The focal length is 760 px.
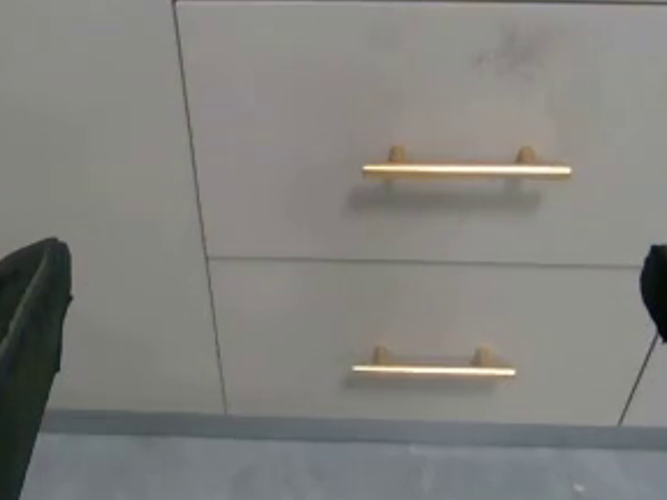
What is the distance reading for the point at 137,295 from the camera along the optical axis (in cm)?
68.7

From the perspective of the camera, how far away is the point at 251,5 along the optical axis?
0.508 m

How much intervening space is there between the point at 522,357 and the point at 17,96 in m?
0.504

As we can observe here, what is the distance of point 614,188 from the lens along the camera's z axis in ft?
2.003

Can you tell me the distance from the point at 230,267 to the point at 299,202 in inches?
3.74

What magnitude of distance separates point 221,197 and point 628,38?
0.320 metres

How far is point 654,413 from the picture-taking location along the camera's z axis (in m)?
0.803

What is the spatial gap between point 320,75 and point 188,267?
0.219 metres

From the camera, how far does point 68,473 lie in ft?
2.732

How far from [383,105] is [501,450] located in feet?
1.541

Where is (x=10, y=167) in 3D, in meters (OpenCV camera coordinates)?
(-0.258, -0.065, 0.597)

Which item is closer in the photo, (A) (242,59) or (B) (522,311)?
(A) (242,59)

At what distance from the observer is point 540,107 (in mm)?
561

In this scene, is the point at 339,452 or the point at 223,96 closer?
the point at 223,96

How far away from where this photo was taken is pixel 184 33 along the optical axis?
1.710ft

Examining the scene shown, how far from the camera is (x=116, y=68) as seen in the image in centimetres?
53.9

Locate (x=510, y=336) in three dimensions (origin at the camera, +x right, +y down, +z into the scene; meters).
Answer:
(0.165, 0.082, 0.719)

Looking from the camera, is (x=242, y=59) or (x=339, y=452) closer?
(x=242, y=59)

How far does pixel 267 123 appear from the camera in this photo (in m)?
0.568

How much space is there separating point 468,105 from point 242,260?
9.16 inches

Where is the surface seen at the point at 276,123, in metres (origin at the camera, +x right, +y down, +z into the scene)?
(-0.043, -0.094, 0.568)
